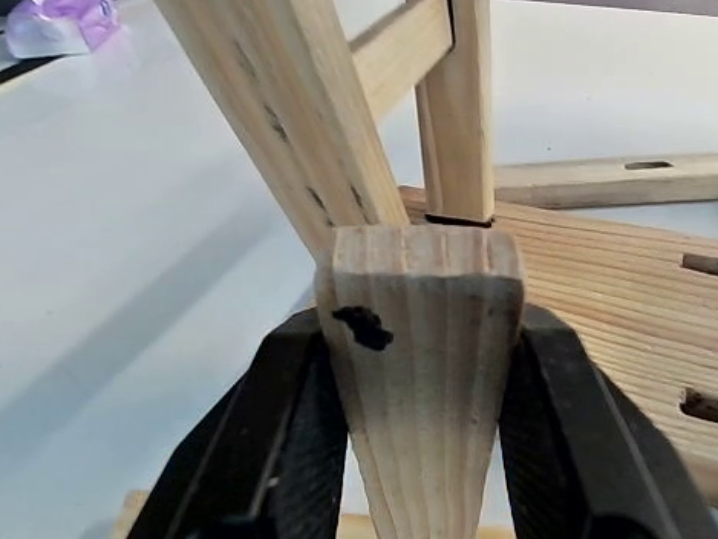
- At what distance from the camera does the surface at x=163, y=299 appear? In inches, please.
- 10.6 inches.
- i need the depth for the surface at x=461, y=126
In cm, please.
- 22.6 centimeters.
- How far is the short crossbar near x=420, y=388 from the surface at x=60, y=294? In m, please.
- 0.272 meters.
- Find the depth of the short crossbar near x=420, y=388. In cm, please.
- 7.7 centimeters.
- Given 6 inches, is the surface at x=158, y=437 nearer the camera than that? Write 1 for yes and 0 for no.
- 0
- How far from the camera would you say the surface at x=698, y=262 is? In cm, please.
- 21.8 centimeters.
